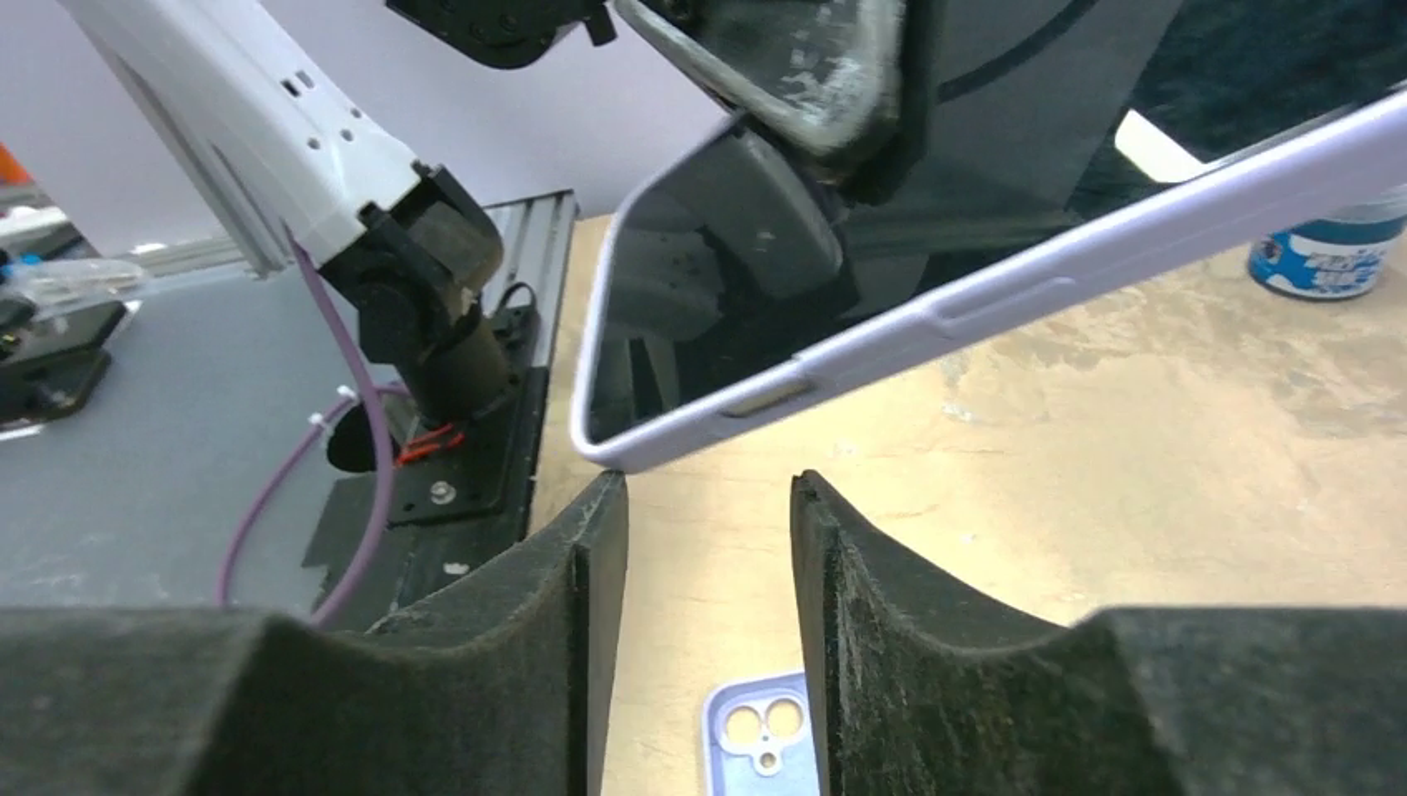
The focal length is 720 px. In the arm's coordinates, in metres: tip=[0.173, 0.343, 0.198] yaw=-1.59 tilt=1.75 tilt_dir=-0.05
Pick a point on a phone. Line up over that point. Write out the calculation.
Phone: pixel (1188, 123)
Spot straight below the gripper: (709, 483)
Gap right in the picture ≈ 0.070 m
Gap up in the picture ≈ -0.020 m (measured parallel to the ground, though from here the point appears above the landing spot)
Picture right, in the arm's axes = (cos(yaw), sin(yaw)) = (cos(-1.59), sin(-1.59)) = (-0.019, -1.000)
Picture up, in the arm's axes = (-sin(yaw), cos(yaw)) = (1.000, -0.019)
Move = gap right · picture right + gap up · picture up = 0.070 · (-0.019, -1.000) + (-0.020) · (1.000, -0.019) = (-0.021, -0.070) m
New position = tip + move = (0.173, 0.343) + (-0.021, -0.070) = (0.152, 0.273) m
Length of the move = √((-0.021)² + (-0.070)²) = 0.073 m
Lined up already (within 0.02 m)? 0.073 ≥ 0.02, so no
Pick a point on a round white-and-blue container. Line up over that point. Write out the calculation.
Round white-and-blue container: pixel (1316, 261)
Spot straight below the gripper: (709, 483)
Gap right in the picture ≈ 0.318 m
Gap up in the picture ≈ 0.257 m
Picture right, in the arm's axes = (cos(yaw), sin(yaw)) = (cos(-1.59), sin(-1.59)) = (-0.019, -1.000)
Picture up, in the arm's axes = (-sin(yaw), cos(yaw)) = (1.000, -0.019)
Move = gap right · picture right + gap up · picture up = 0.318 · (-0.019, -1.000) + 0.257 · (1.000, -0.019) = (0.251, -0.323) m
New position = tip + move = (0.173, 0.343) + (0.251, -0.323) = (0.424, 0.020) m
Length of the move = √(0.251² + (-0.323)²) = 0.409 m
Lined up already (within 0.02 m)? 0.409 ≥ 0.02, so no
